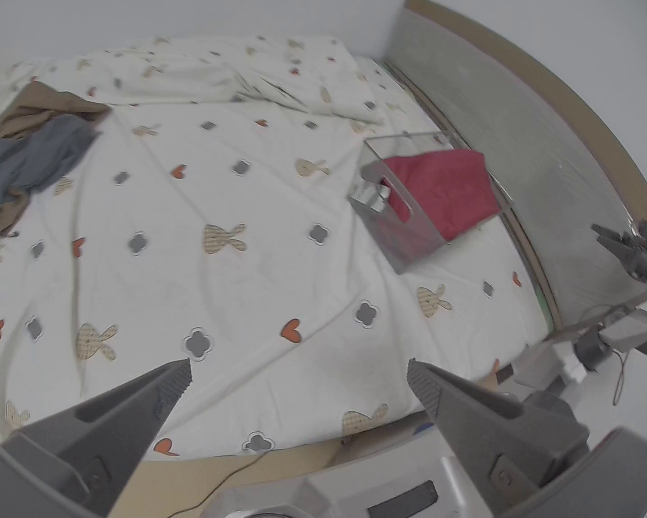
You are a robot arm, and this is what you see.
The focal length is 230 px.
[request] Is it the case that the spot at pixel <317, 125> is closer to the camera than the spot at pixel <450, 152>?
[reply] no
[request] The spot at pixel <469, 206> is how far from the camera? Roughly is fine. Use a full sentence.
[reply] Along the camera's viewing axis, the spot at pixel <469, 206> is 443 mm out.
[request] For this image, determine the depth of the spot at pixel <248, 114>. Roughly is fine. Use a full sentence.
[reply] The z-distance from the camera to the spot at pixel <248, 114> is 572 mm.
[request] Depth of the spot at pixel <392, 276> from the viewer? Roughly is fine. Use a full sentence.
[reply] From the lens, the spot at pixel <392, 276> is about 450 mm away.
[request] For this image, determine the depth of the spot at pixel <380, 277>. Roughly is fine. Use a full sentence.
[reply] Looking through the camera, the spot at pixel <380, 277> is about 442 mm away.
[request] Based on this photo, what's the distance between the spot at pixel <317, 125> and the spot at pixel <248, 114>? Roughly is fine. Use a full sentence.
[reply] The segment joining the spot at pixel <317, 125> and the spot at pixel <248, 114> has a length of 200 mm.
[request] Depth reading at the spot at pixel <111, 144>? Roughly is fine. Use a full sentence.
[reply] The z-distance from the camera to the spot at pixel <111, 144> is 416 mm.
